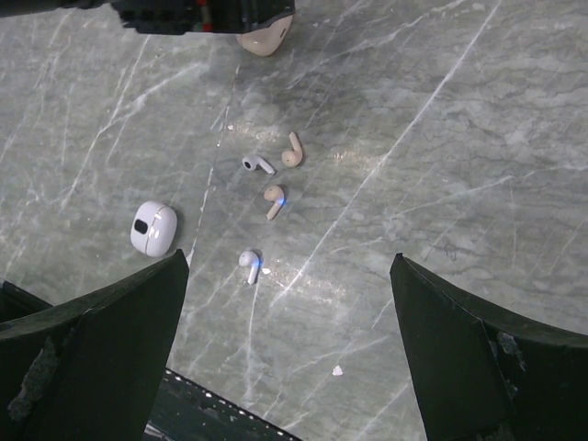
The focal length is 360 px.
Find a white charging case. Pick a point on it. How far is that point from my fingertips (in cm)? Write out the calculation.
Where the fingertips would meet: pixel (287, 263), depth ≈ 14.9 cm
White charging case: pixel (153, 227), depth ≈ 35.2 cm
Ahead = object depth - fingertip depth = 35.2 - 14.9 = 20.3 cm
Right of the fingertips ≈ -13.8 cm
Down from the fingertips ≈ -1.0 cm
Total distance = √(ahead² + right² + down²) = √(20.3² + (-13.8)² + (-1.0)²) = 24.6 cm
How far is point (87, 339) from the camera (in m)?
0.081
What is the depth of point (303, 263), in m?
0.322
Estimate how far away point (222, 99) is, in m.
0.354
